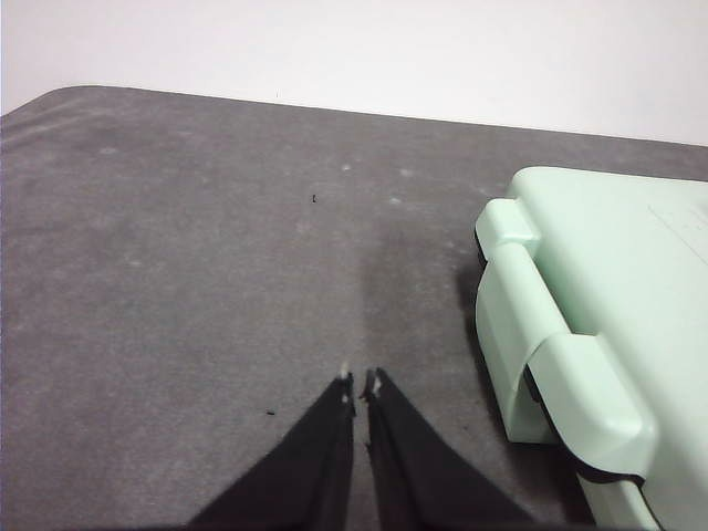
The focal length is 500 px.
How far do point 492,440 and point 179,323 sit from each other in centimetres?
18.8

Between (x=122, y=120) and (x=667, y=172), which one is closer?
(x=122, y=120)

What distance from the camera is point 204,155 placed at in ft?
1.666

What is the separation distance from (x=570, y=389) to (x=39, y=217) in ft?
1.256

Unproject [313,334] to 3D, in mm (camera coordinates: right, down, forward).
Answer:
(-29, 42, 304)

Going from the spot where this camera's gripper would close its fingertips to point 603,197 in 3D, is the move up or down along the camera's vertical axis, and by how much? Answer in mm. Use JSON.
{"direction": "up", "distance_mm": 71}

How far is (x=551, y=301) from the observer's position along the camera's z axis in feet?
0.771

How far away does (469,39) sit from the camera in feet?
2.093

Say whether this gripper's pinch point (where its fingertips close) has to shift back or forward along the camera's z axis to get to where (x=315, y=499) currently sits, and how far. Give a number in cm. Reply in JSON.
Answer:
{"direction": "back", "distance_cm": 4.8}

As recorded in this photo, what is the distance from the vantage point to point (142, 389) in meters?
0.256

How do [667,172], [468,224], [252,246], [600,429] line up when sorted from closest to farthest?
[600,429] → [252,246] → [468,224] → [667,172]

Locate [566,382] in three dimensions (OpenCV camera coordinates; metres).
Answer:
(0.077, 0.044, 0.189)

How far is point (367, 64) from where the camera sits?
653mm

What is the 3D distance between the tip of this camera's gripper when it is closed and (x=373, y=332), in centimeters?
18.9

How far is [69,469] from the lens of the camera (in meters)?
0.217

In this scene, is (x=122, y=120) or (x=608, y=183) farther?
(x=122, y=120)

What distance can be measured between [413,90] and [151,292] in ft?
1.570

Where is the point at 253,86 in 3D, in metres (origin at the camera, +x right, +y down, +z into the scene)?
(-0.143, -0.238, 0.667)

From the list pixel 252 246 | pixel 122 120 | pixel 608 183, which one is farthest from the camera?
pixel 122 120

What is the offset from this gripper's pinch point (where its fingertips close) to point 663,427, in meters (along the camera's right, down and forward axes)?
(0.098, 0.024, 0.043)

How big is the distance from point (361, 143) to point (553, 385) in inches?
17.41

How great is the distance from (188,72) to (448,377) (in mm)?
558

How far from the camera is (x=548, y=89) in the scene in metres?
0.675

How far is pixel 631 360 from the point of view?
7.45 inches

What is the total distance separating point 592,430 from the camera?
6.84 inches

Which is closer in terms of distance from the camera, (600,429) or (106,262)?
(600,429)

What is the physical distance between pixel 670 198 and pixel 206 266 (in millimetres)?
304
